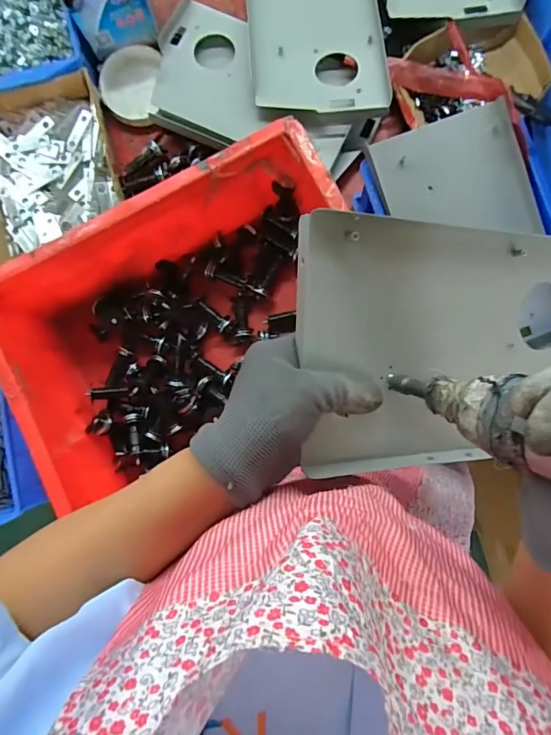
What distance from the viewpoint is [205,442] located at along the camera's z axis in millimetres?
270

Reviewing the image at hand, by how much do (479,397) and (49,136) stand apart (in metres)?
0.666

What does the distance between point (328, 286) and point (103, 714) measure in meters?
0.238

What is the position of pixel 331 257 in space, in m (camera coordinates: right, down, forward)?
(0.036, -0.068, 0.283)

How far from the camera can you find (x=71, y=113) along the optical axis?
623mm

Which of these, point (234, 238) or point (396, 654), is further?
point (234, 238)

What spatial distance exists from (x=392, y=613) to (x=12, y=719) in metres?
0.147

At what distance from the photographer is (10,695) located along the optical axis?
16.0 cm

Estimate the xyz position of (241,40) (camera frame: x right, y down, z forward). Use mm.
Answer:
(-43, -427, 605)

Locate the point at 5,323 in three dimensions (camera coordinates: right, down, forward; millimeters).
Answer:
(-296, -47, 502)

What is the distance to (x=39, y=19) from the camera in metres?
0.615

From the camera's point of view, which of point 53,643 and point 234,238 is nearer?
point 53,643

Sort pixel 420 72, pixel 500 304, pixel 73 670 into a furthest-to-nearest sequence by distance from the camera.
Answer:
pixel 420 72 > pixel 500 304 > pixel 73 670

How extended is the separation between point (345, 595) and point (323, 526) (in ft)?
0.133

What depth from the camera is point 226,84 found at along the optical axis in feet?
1.971

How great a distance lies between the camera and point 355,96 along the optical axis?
556 millimetres

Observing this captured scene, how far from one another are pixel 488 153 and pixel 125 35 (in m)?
0.499

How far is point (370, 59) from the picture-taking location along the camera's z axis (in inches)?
22.23

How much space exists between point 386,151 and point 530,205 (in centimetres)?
17.6

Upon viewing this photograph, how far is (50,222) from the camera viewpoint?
0.624m

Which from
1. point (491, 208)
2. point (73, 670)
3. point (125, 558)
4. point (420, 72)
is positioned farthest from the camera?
point (420, 72)

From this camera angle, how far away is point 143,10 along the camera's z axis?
0.601 m

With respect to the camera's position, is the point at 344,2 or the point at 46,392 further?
the point at 344,2
